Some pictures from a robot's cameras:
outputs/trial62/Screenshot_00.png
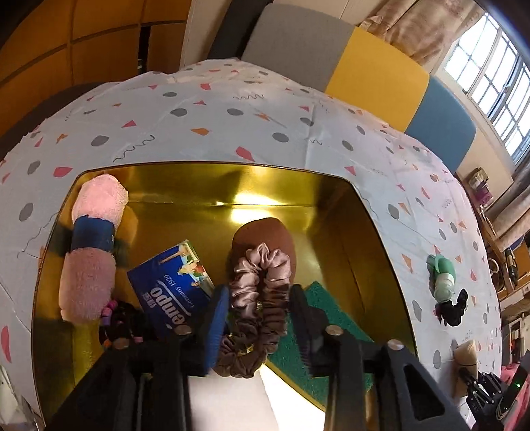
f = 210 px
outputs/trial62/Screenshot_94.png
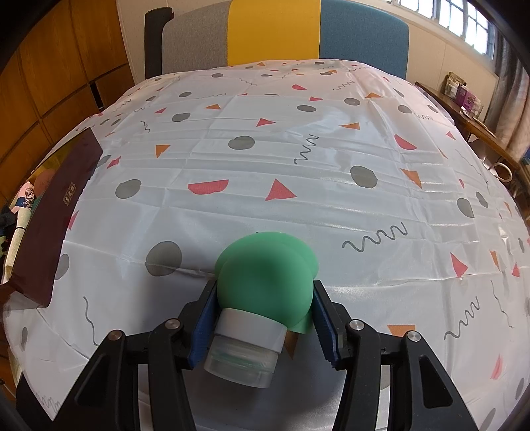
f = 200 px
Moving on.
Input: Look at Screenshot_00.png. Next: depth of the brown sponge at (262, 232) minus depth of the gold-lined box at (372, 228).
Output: Estimated -3.0 cm.
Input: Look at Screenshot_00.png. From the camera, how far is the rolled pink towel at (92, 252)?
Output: Maybe 10.9 cm.
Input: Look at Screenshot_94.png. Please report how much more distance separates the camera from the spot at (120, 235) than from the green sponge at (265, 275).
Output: Roughly 4.9 cm.
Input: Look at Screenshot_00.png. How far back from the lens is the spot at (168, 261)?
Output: 13.0 cm, roughly.
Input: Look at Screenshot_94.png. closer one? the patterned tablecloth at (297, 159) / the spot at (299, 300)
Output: The spot at (299, 300).
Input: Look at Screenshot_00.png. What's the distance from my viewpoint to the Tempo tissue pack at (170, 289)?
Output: It's about 12.0 cm away.
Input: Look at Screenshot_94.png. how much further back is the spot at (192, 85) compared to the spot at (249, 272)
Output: Depth difference is 29.0 cm.
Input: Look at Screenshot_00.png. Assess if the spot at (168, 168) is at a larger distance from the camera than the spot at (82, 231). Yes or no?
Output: yes
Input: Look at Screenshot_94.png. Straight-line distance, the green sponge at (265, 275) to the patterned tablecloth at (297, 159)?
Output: Roughly 14.2 cm in a straight line.
